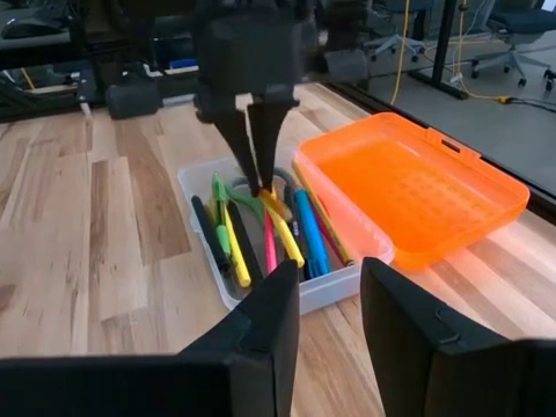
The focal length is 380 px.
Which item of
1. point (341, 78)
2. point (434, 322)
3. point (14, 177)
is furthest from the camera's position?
point (14, 177)

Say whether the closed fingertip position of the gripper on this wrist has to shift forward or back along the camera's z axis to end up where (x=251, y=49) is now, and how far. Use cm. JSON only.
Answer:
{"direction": "forward", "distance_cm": 11.0}

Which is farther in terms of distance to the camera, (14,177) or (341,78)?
(14,177)

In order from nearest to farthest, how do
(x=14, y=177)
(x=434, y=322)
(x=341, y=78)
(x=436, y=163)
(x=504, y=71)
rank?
1. (x=434, y=322)
2. (x=341, y=78)
3. (x=436, y=163)
4. (x=14, y=177)
5. (x=504, y=71)

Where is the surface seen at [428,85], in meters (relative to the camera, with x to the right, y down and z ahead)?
(1.408, -1.157, 3.451)

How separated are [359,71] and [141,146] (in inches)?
14.09

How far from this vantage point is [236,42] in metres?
0.216

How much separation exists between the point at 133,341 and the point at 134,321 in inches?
0.70

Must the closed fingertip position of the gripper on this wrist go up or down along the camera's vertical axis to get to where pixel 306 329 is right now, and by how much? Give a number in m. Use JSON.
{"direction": "down", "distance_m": 0.067}

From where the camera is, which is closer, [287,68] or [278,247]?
[287,68]

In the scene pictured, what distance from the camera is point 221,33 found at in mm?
219

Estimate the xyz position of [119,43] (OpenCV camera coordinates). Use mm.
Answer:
(-266, -278, 637)

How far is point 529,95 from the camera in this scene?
10.104 ft

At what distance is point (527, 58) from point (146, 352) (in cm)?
448.7

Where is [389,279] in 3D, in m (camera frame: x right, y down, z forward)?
(0.026, 0.017, 0.086)

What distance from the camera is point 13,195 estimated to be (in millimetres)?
441

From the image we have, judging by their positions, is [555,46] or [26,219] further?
[555,46]

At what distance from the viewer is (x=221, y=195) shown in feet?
1.217

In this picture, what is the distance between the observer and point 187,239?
0.358 m

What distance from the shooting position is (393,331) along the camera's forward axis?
7.5 centimetres

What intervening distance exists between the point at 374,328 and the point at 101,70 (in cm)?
69.7

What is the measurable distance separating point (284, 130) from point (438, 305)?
0.498 m

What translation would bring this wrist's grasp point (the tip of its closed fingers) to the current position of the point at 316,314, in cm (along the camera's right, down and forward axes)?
(1.4, 6.0, 16.7)

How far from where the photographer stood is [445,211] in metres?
0.343

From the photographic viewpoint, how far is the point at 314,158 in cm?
44.3

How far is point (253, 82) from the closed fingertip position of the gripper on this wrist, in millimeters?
158

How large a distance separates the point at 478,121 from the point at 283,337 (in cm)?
314.5
